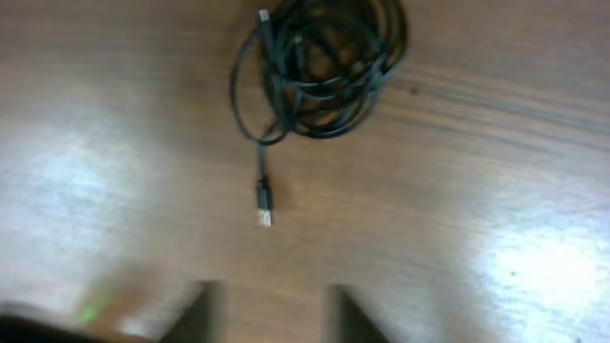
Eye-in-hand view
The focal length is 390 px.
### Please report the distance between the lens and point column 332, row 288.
13 in

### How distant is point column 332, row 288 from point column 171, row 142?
7 in

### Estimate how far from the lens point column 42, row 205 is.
14 in

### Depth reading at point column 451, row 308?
12 in

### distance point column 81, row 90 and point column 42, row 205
5 in

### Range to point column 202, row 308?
3 in

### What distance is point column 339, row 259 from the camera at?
12 in

